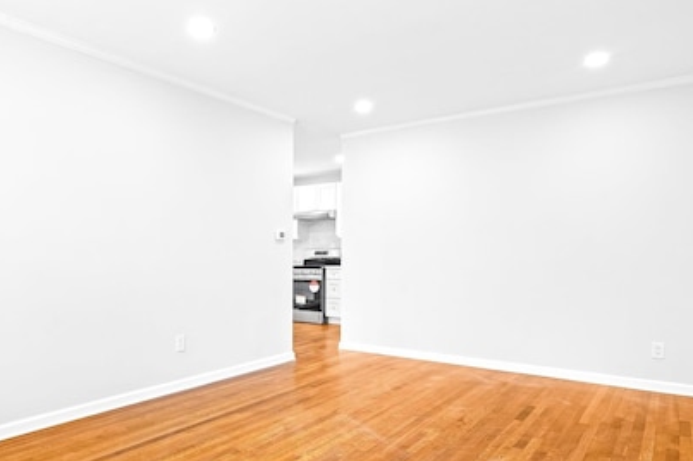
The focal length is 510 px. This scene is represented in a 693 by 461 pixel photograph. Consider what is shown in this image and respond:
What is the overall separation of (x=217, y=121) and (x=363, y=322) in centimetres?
272

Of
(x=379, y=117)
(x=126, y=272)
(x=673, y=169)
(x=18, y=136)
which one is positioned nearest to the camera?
(x=18, y=136)

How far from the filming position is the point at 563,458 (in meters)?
2.79

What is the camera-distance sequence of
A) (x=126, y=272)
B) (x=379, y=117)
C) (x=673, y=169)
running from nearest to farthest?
(x=126, y=272)
(x=673, y=169)
(x=379, y=117)

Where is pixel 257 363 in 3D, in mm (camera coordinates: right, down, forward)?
(-855, 1256, 4624)

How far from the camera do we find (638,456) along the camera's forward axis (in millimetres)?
2872

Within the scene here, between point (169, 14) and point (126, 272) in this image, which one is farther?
point (126, 272)

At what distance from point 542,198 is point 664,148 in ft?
3.09

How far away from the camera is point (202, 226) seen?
4.14 metres

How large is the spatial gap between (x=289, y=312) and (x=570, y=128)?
3056 mm

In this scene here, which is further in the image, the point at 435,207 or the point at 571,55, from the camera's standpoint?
the point at 435,207

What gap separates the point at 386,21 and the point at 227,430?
264cm

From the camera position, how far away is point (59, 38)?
3.12 metres

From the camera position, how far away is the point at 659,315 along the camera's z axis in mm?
4303

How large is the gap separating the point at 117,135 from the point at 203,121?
86 centimetres

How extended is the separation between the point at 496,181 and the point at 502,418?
2.36 m

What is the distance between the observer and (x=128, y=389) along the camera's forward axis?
11.3 ft

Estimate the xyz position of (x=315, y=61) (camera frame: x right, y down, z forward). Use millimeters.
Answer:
(-243, -1190, 3693)

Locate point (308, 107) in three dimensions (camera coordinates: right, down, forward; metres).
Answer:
(-0.38, -1.14, 4.83)

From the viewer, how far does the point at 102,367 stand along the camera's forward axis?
3.29 meters

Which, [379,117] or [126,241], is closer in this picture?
[126,241]

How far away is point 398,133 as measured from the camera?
5.58 metres

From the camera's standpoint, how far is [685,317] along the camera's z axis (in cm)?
422
